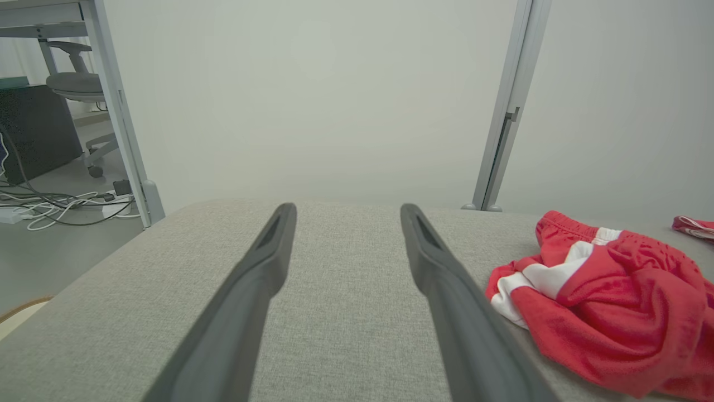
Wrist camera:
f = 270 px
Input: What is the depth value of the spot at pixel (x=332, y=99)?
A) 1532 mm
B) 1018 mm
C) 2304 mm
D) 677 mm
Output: D
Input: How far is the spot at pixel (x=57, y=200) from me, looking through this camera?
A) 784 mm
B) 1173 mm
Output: B
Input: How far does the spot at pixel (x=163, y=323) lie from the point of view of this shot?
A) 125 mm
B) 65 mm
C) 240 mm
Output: C
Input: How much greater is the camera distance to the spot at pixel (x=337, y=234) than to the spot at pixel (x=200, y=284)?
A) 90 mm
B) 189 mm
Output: A
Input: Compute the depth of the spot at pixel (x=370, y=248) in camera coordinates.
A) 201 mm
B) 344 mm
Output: B
